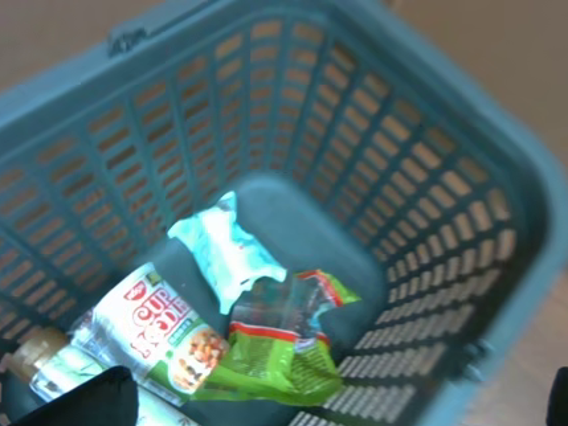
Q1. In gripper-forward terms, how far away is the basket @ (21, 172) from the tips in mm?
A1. Looking down the gripper's axis, the fingertips are behind the basket by 176 millimetres.

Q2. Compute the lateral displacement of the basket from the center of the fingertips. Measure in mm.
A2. Seen from the wrist camera, the basket is offset from the fingertips by 189 millimetres left.

